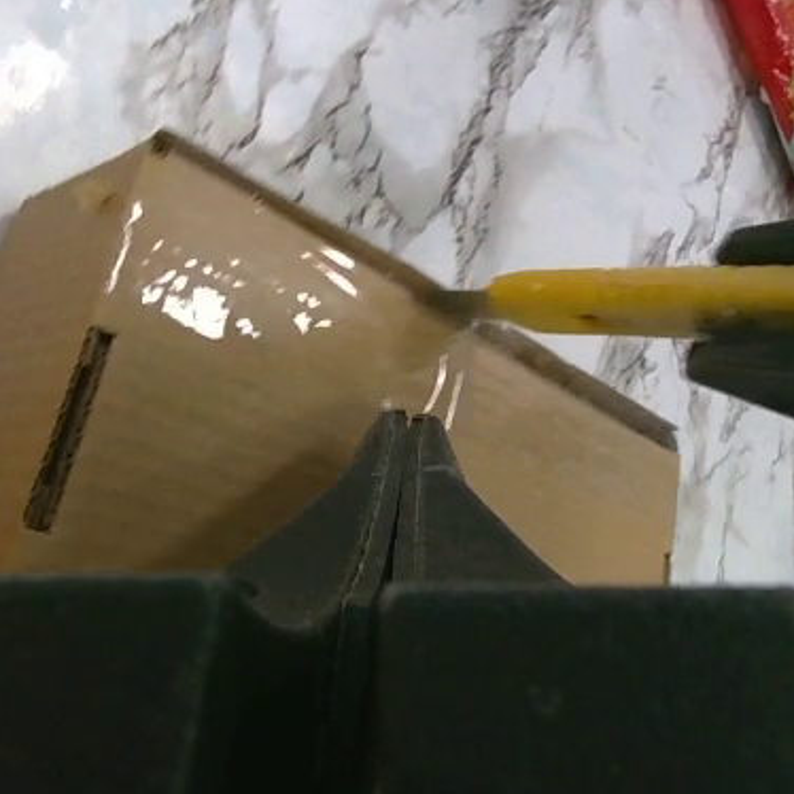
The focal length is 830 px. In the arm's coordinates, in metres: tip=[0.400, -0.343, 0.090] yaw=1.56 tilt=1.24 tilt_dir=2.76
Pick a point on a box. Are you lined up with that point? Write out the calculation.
Box: pixel (187, 349)
Where the gripper would land if it went straight down: (216, 450)
Offset right in the image ≈ -0.037 m
Offset up in the image ≈ 0.012 m
Image right, in the arm's axes = (cos(yaw), sin(yaw)) = (cos(1.56), sin(1.56)) = (0.011, 1.000)
Image up, in the arm's axes = (-sin(yaw), cos(yaw)) = (-1.000, 0.011)
Move = offset right · image right + offset up · image up = -0.037 · (0.011, 1.000) + 0.012 · (-1.000, 0.011) = (-0.012, -0.037) m
New position = tip + move = (0.400, -0.343) + (-0.012, -0.037) = (0.388, -0.380) m
Distance to move = √((-0.012)² + (-0.037)²) = 0.039 m
Lined up (within 0.02 m)? 0.039 ≥ 0.02, so no
